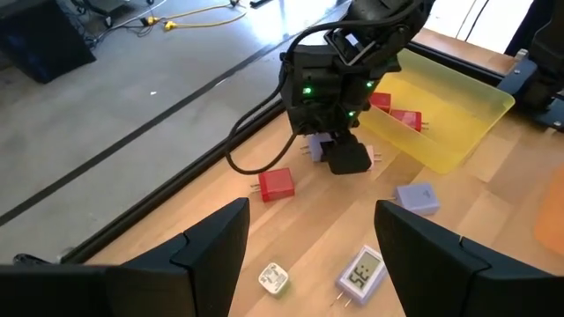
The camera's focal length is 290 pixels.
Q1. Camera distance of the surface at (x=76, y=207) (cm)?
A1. 152.4

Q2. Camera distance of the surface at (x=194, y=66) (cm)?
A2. 220.9

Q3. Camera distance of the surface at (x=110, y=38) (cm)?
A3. 258.6

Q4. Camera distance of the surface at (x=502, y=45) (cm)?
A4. 86.7

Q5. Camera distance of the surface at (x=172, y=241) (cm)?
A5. 6.9

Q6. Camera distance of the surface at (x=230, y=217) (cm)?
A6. 8.6

